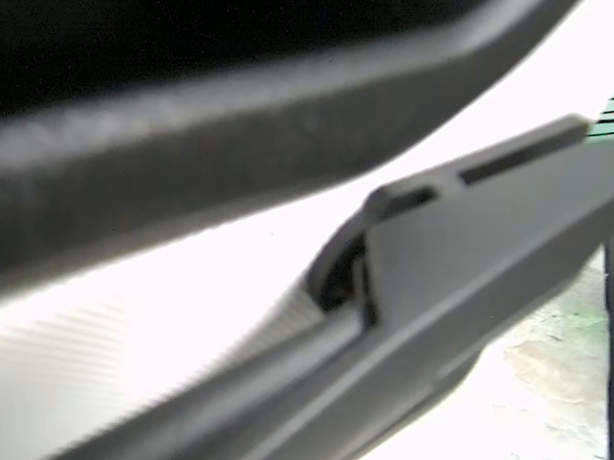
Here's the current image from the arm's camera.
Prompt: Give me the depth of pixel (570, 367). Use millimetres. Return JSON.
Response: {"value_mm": 309}

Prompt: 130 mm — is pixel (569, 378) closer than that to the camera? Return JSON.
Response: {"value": false}

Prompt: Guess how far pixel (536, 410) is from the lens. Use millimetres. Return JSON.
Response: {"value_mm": 277}

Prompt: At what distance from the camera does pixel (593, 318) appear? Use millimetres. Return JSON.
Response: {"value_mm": 350}

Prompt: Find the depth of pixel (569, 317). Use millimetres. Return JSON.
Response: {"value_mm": 344}

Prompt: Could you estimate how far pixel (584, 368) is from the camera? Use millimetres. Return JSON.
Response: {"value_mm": 310}

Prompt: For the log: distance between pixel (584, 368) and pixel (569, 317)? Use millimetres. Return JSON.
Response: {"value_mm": 40}

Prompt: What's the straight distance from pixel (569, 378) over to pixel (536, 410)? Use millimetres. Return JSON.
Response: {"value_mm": 37}

